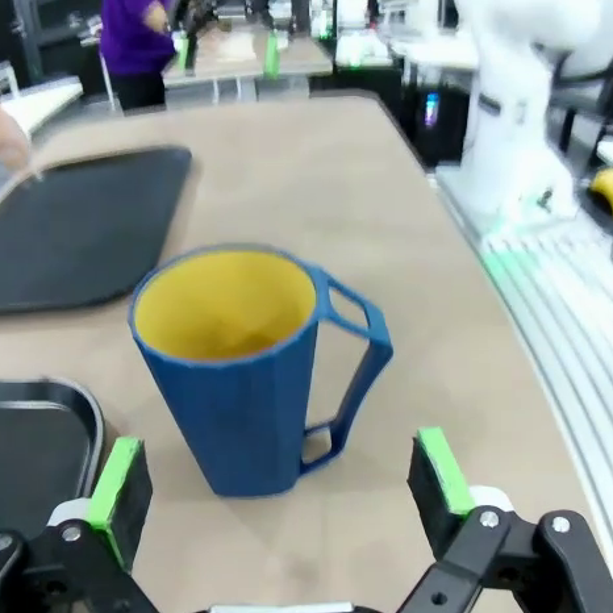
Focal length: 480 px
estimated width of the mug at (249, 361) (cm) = 9.8
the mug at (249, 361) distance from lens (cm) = 16.4
